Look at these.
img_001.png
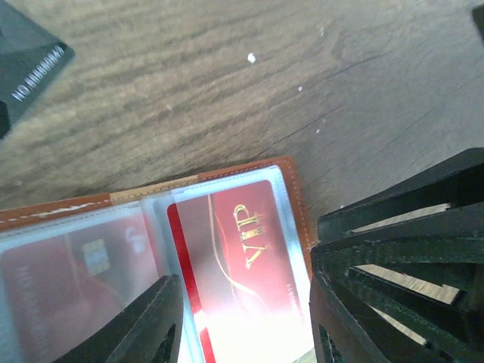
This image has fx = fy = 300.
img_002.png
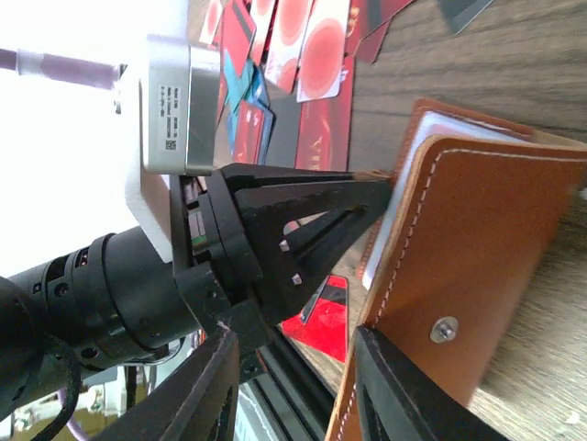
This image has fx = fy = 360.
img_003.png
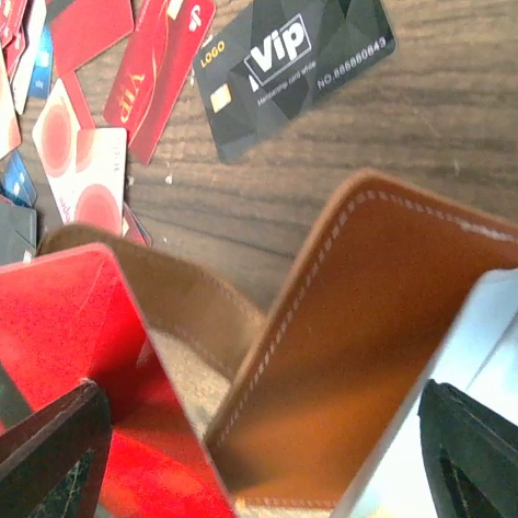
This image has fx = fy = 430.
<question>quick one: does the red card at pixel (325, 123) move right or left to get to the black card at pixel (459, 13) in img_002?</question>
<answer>right</answer>
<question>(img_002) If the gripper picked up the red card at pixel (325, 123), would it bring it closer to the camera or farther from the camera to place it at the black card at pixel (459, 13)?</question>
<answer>closer</answer>
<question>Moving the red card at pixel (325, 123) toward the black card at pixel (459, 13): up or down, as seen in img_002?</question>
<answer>up</answer>
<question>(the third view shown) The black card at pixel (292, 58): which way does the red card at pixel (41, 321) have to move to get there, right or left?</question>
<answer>right</answer>
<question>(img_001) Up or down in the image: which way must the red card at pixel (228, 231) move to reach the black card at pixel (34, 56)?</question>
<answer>up</answer>
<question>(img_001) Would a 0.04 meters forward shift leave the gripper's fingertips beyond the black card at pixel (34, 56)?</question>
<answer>no</answer>
